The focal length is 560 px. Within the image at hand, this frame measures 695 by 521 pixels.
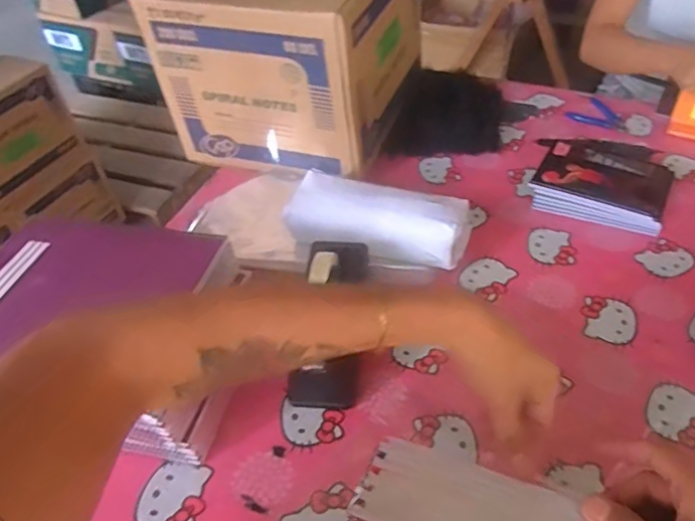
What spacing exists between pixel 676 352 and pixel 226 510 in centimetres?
57.6

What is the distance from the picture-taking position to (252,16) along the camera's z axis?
835 millimetres

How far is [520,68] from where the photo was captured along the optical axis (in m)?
2.489

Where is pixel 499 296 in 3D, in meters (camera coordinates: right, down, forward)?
(0.219, 0.051, 0.786)

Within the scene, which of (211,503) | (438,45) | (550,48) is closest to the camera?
(211,503)

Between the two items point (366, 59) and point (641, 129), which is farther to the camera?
point (641, 129)

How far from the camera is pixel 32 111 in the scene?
1.876 meters

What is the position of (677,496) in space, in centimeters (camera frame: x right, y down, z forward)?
(19.1, 13.6, 30.5)

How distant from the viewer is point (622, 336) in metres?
0.717

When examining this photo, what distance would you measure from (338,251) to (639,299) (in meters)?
0.428

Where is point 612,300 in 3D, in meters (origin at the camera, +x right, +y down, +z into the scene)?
(0.377, 0.056, 0.763)

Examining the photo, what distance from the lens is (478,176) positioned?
0.993m

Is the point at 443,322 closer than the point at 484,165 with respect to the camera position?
Yes

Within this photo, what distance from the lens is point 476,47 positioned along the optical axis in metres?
2.365

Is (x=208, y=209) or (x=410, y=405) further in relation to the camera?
(x=208, y=209)

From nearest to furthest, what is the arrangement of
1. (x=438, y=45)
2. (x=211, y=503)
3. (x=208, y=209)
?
(x=211, y=503)
(x=208, y=209)
(x=438, y=45)

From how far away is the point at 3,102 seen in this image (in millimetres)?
1824

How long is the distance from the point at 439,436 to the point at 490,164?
549 millimetres

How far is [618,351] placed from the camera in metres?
0.703

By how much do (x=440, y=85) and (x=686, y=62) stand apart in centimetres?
43.3

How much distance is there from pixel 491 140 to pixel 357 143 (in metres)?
0.291

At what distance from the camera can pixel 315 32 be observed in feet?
2.698

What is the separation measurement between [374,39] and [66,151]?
4.801 ft
